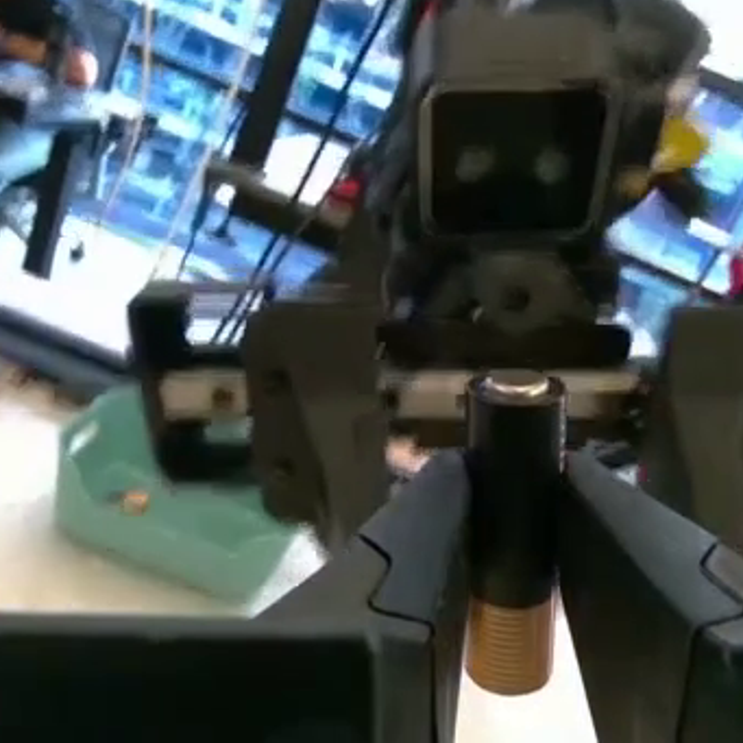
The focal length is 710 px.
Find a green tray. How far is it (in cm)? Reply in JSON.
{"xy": [155, 526], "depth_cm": 41.7}
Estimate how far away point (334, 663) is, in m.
0.04
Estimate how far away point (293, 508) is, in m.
0.17
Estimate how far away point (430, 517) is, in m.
0.08
